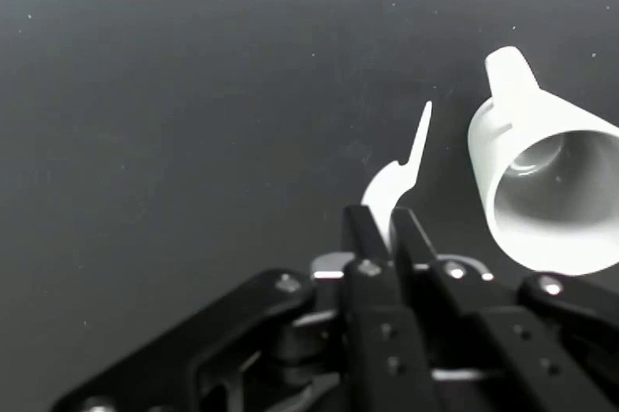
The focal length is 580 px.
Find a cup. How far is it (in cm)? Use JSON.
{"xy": [558, 224], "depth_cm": 34.7}
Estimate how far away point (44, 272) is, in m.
0.535
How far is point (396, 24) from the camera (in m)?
0.408
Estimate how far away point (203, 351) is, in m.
0.099
